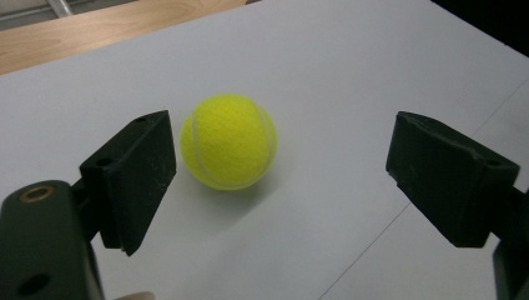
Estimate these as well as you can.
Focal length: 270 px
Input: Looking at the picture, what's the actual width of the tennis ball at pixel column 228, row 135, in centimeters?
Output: 6.2 cm.
